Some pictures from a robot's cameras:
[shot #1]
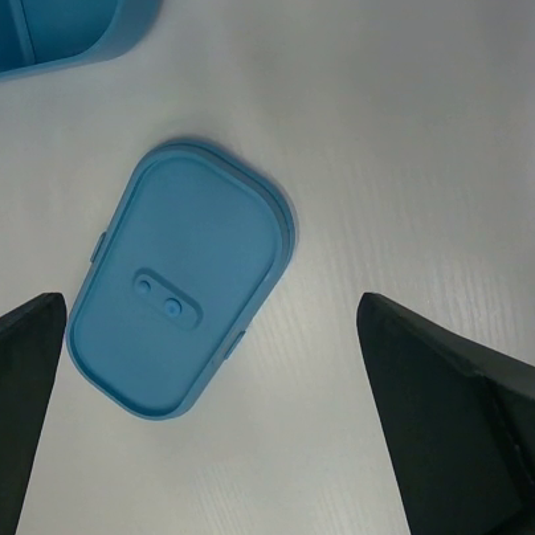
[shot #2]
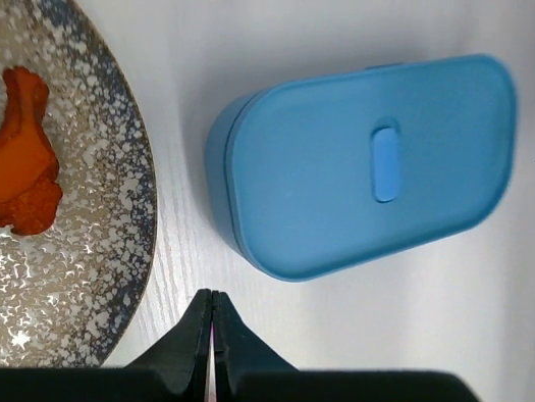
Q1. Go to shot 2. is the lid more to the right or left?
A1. right

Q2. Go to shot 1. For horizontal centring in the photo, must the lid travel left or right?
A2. right

